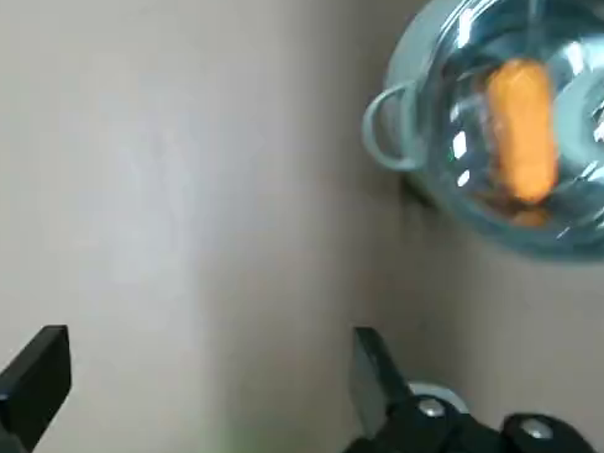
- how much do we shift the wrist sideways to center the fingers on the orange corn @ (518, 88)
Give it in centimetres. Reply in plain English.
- With respect to the gripper tips, the lateral displacement of the orange corn @ (518, 88) is 22.6 centimetres right.
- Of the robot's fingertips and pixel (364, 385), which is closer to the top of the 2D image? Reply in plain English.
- The robot's fingertips are closer to the top edge than pixel (364, 385).
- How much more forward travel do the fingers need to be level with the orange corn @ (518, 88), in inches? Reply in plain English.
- Ignoring sideways offset, the orange corn @ (518, 88) is ahead of the fingertips along the gripper's pointing direction by 9.4 inches.
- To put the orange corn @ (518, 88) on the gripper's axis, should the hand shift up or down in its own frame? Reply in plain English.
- In the gripper's own frame, the vertical direction toward the orange corn @ (518, 88) is up.
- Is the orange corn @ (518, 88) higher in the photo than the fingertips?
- Yes.
